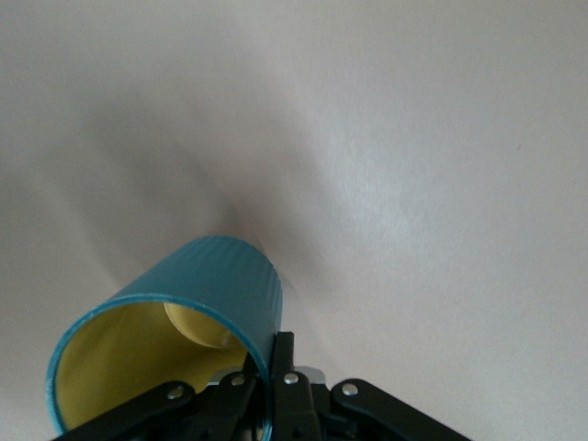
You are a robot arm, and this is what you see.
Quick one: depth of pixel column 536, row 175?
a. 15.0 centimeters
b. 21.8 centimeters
b
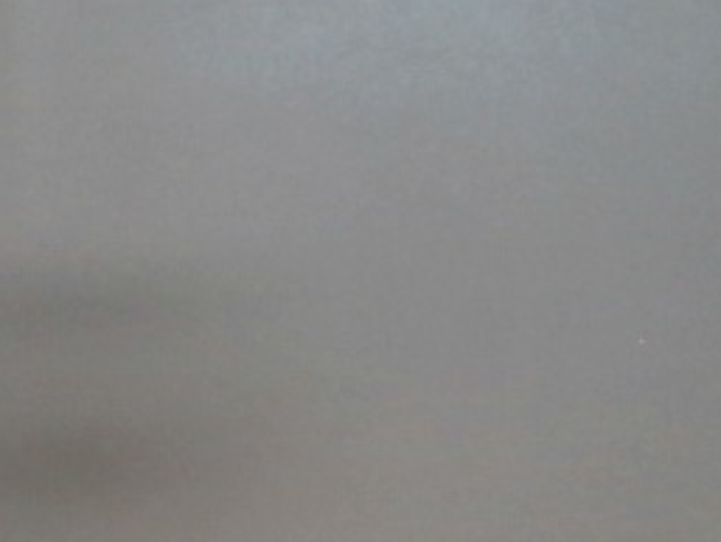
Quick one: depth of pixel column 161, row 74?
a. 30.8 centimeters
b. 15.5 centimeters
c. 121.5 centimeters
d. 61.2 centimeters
d
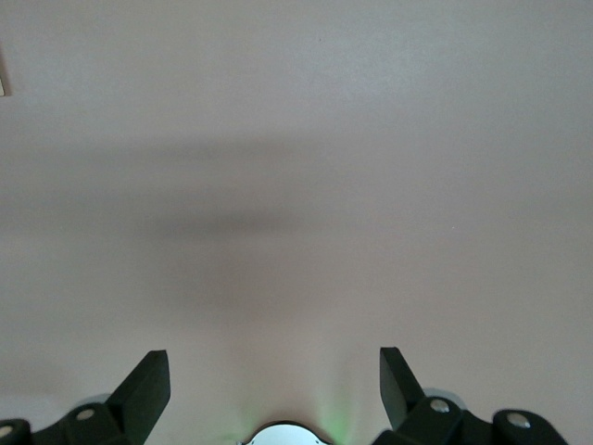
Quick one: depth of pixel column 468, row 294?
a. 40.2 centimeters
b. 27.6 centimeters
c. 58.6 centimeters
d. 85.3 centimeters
c
